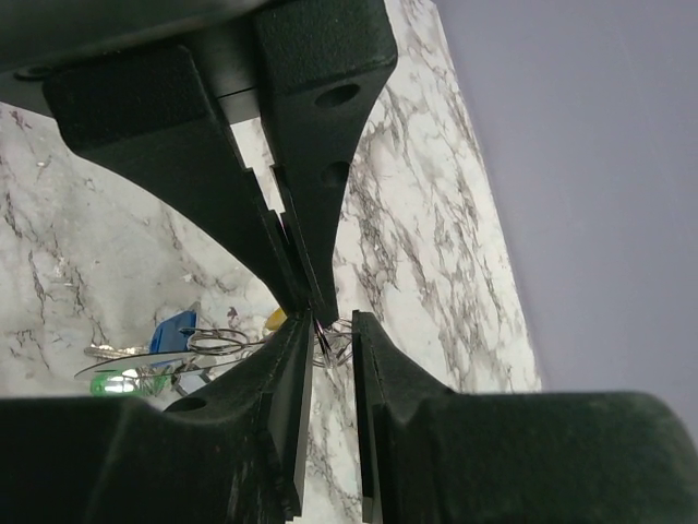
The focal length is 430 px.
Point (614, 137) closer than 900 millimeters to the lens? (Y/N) Y
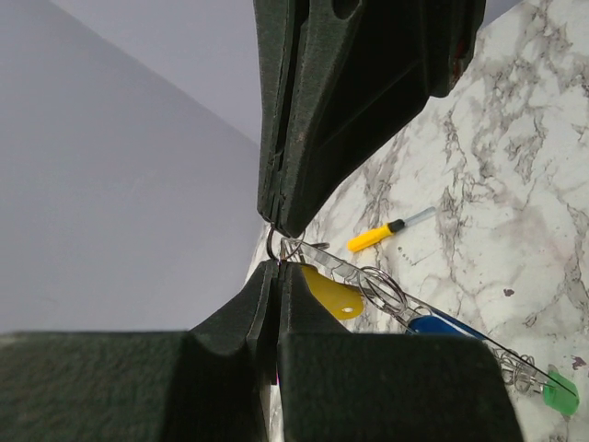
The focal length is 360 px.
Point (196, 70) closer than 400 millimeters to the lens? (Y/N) N
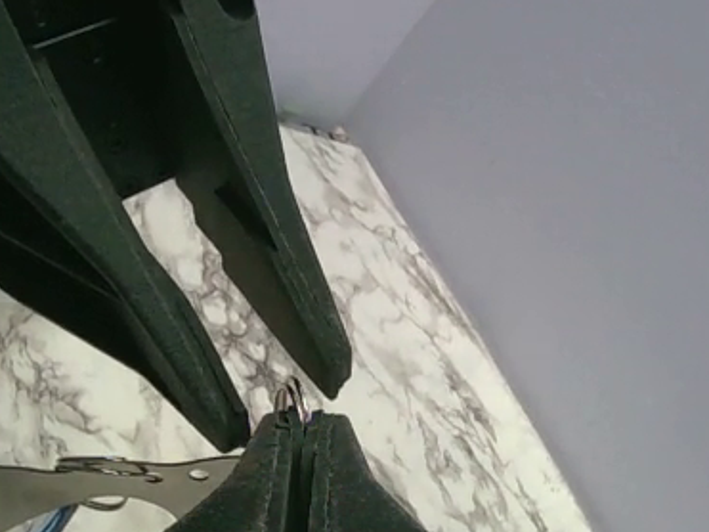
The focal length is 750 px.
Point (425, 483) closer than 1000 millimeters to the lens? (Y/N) Y
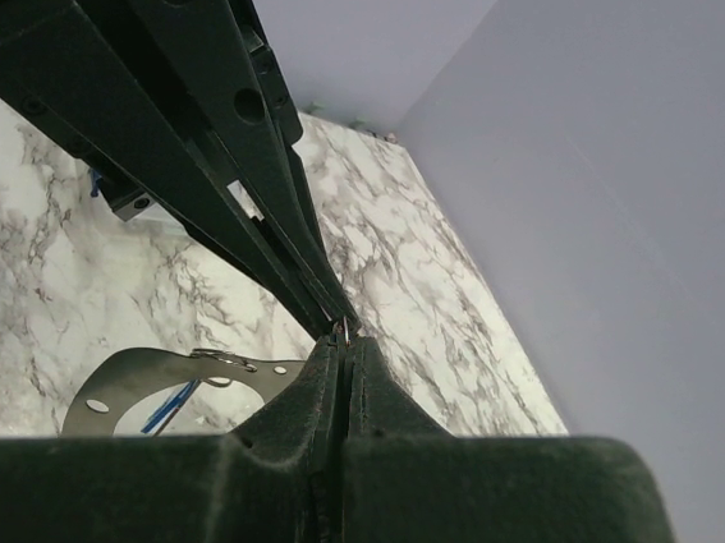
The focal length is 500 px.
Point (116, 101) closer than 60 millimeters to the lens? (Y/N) N
